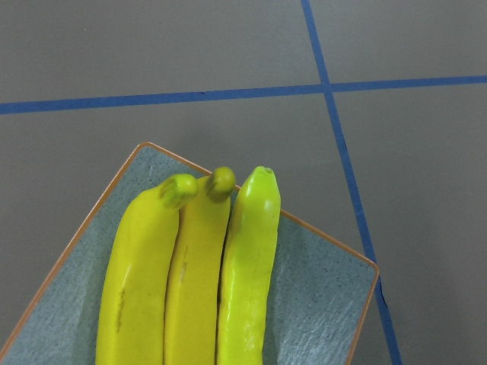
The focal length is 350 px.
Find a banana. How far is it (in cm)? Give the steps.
Pixel: (131, 321)
Edge pixels: (109, 262), (167, 274)
Apparent size = √((167 − 109)² + (274 − 262)²) = 59 px
True size ≈ 3.9 cm
Distance from the camera = focal length × true size ÷ apparent size = 350 × 3.9 ÷ 59 = 23.1 cm
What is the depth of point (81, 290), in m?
0.235
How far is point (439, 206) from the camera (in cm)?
37.8
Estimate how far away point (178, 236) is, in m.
0.227
